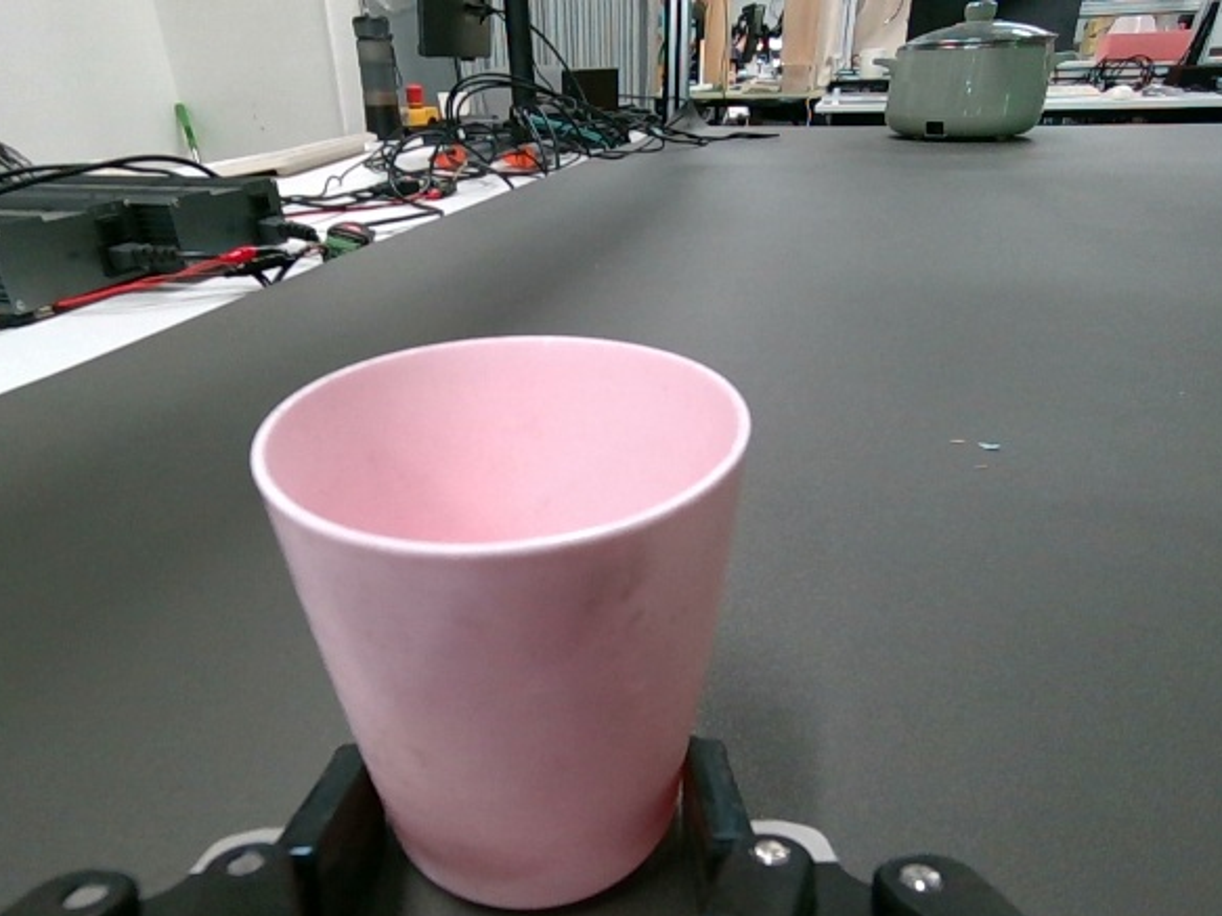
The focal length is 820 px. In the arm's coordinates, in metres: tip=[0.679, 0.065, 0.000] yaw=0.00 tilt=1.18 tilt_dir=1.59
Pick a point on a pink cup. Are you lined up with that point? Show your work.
Pink cup: pixel (502, 512)
Going straight down, the gripper lands at: (534, 819)
Gap right in the image ≈ -0.002 m
Gap up in the image ≈ 0.023 m
Image right, in the arm's axes = (cos(yaw), sin(yaw)) = (cos(0.00), sin(0.00)) = (1.000, 0.000)
Image up, in the arm's axes = (-sin(yaw), cos(yaw)) = (0.000, 1.000)
Move = gap right · image right + gap up · image up = -0.002 · (1.000, 0.000) + 0.023 · (0.000, 1.000) = (-0.002, 0.023) m
Goal = tip + move = (0.679, 0.065) + (-0.002, 0.023) = (0.677, 0.088) m
Length of the move = √((-0.002)² + 0.023²) = 0.023 m
Lined up (within 0.02 m)? 0.023 ≥ 0.02, so no
